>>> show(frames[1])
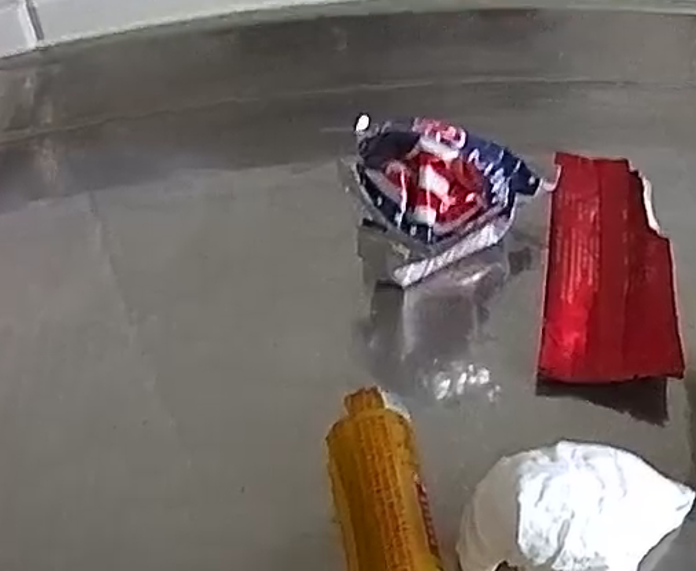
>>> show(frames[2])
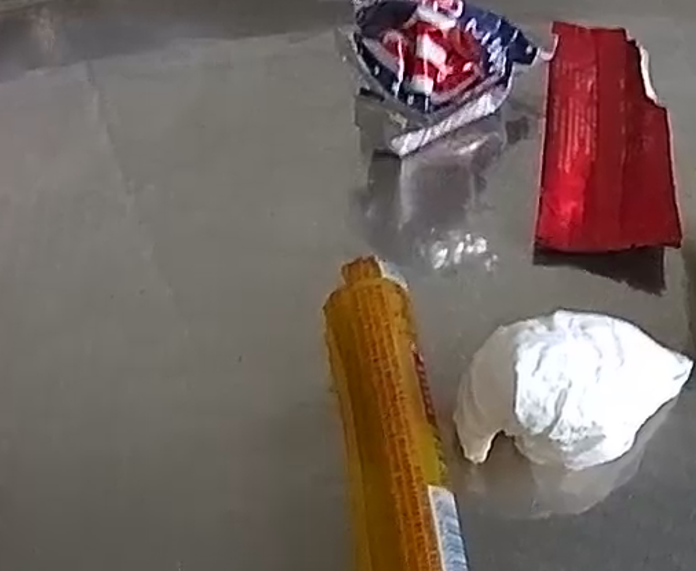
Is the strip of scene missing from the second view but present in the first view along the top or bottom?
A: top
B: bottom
A
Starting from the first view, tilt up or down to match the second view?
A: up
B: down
B
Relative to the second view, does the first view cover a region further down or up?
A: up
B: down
A
